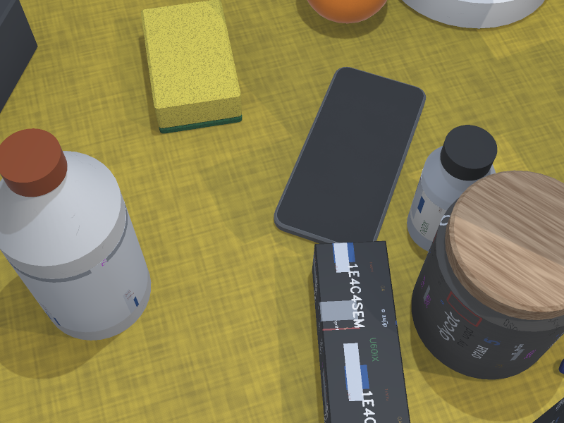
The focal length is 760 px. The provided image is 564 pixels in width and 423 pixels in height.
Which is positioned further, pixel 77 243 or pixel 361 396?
pixel 361 396

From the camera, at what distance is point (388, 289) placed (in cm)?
44.9

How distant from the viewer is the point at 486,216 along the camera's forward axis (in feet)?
1.288

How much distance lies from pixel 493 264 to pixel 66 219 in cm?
21.2

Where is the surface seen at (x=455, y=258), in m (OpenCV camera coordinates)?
(0.088, 0.024, 0.383)

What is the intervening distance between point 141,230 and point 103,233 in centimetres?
12.7

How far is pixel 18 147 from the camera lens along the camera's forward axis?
1.157 ft

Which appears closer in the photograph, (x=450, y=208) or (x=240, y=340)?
(x=450, y=208)

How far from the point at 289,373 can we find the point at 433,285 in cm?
10.9

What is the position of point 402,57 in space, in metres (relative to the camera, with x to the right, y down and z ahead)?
(0.093, -0.119, 0.585)

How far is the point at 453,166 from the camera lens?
1.407ft

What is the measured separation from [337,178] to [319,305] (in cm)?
10.7

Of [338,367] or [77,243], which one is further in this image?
[338,367]

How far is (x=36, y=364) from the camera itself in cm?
46.5

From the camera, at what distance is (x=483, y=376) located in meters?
0.451

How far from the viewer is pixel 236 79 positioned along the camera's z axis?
533mm

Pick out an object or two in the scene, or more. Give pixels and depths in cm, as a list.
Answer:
- bottle [70,237]: 37.3 cm
- sponge [191,66]: 53.7 cm
- jar [495,277]: 37.6 cm
- phone [350,159]: 53.0 cm

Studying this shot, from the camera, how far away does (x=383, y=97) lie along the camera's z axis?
0.556 meters
